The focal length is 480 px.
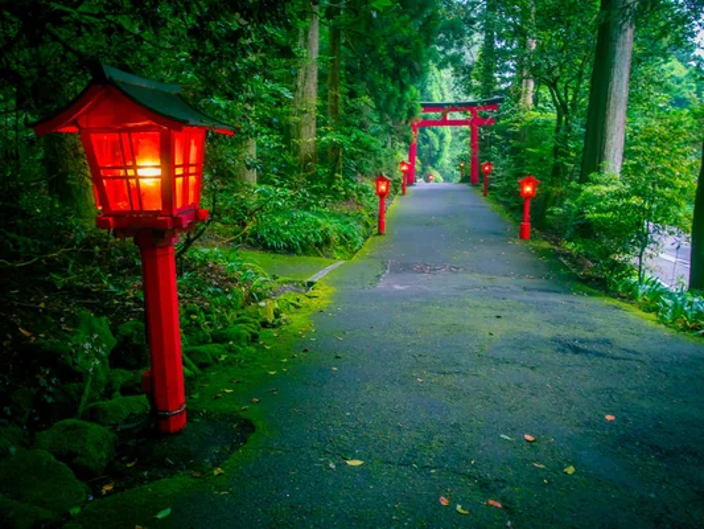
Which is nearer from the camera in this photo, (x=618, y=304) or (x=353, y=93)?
(x=618, y=304)

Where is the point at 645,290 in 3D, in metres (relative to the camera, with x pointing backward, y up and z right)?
(-8.13, -0.43, 4.86)

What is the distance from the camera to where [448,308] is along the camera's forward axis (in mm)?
6775

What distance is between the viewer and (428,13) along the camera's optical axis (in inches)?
577

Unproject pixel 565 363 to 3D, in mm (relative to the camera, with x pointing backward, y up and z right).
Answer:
(-4767, -961, 2087)

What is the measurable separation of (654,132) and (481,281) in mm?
4128

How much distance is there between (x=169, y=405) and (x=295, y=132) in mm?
12573

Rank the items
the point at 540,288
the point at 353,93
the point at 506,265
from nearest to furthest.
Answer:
the point at 540,288
the point at 506,265
the point at 353,93

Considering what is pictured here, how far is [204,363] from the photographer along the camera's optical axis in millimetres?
4453

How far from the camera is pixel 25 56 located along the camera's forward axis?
4530 millimetres

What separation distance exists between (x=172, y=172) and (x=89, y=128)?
544mm

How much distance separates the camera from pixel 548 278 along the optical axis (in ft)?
33.5

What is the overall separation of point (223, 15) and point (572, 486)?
3926mm

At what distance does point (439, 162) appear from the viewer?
55438mm

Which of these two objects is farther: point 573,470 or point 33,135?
point 33,135

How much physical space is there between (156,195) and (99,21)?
1.54 metres

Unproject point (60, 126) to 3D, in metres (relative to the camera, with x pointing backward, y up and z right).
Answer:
(-2.70, 0.78, -1.65)

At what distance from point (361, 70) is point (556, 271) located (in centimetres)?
1022

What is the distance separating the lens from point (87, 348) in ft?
11.5

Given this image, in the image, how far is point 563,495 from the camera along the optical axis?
2.71 m

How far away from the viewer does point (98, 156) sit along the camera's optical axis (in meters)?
2.82

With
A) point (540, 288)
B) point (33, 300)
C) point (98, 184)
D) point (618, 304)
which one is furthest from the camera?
point (540, 288)
